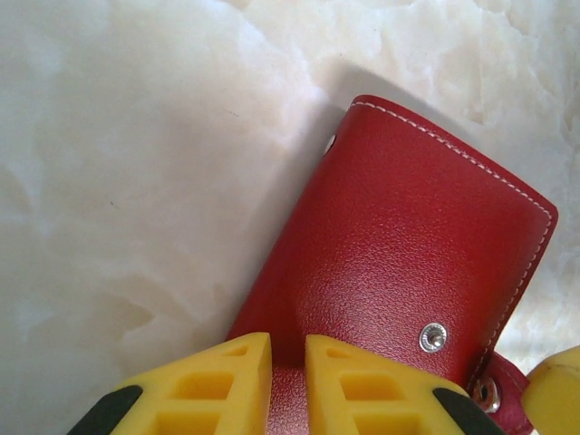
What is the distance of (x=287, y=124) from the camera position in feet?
0.321

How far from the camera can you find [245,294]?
0.325 ft

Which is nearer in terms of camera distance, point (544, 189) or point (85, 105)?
point (85, 105)

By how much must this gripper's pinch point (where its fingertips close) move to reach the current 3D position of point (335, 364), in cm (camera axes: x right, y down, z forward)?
(1.0, -0.5, -2.2)

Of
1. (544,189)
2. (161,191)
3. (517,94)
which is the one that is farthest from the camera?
(544,189)

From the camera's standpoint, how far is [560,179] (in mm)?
195

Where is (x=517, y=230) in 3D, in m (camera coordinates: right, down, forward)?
(0.069, 0.003, 0.103)

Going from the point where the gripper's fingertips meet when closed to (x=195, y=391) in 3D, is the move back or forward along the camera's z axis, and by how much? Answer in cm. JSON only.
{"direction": "back", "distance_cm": 2.2}

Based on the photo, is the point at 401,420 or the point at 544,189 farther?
the point at 544,189

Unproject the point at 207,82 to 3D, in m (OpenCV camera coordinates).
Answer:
(-0.018, -0.033, 0.085)

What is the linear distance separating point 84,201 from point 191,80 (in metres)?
0.036

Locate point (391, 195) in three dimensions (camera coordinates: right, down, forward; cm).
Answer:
(2.8, -0.7, 9.4)

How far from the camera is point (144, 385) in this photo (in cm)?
6.4

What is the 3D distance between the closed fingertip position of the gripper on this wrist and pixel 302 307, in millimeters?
13

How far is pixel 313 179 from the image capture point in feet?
0.324

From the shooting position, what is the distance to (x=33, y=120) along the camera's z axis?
0.223 feet

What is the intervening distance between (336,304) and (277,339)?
0.018 meters

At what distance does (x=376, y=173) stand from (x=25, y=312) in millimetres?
86

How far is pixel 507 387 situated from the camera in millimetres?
96

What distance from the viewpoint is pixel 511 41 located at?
0.487ft

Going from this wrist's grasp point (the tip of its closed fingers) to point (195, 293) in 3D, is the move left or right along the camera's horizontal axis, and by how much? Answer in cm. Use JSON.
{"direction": "left", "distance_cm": 2.4}

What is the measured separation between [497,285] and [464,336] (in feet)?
0.058

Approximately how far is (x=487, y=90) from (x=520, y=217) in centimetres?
6.9

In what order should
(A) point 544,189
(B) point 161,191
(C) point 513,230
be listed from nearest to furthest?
(B) point 161,191, (C) point 513,230, (A) point 544,189

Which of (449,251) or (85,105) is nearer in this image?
(85,105)

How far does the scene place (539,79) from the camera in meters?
0.166
